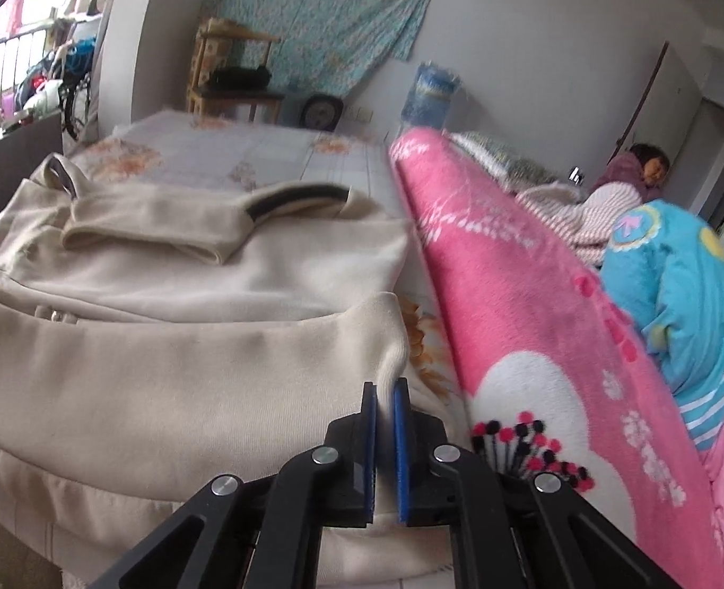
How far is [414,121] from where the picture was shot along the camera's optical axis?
1688mm

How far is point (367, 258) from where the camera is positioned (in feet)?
0.955

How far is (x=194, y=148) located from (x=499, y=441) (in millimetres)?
585

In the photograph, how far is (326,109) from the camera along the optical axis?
1.608 m

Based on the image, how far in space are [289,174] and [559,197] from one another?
0.593 m

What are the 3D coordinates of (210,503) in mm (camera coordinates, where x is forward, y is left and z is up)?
(56, 35, -46)

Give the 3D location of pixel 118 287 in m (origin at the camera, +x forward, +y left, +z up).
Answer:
(0.202, 0.189, 0.009)

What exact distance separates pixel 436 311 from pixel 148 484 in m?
0.253

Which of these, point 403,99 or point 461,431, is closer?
point 461,431

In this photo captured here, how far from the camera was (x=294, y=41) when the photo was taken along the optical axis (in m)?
1.506

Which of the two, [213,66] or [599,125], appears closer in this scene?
[213,66]

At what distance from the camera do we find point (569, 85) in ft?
4.942

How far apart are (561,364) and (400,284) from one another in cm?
16.0

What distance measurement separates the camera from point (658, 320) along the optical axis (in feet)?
0.935

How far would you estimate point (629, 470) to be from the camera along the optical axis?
0.165 m

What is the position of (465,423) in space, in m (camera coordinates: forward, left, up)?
(0.203, -0.071, -0.088)

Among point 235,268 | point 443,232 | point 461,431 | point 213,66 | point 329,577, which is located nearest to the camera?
point 329,577

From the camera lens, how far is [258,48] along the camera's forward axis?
4.906ft

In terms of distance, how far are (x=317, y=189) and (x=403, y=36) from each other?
187.1cm

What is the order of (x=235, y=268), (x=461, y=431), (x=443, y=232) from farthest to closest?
(x=443, y=232) → (x=235, y=268) → (x=461, y=431)

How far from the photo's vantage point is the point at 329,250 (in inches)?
11.60

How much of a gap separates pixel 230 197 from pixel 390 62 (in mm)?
1884

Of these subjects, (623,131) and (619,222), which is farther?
(623,131)
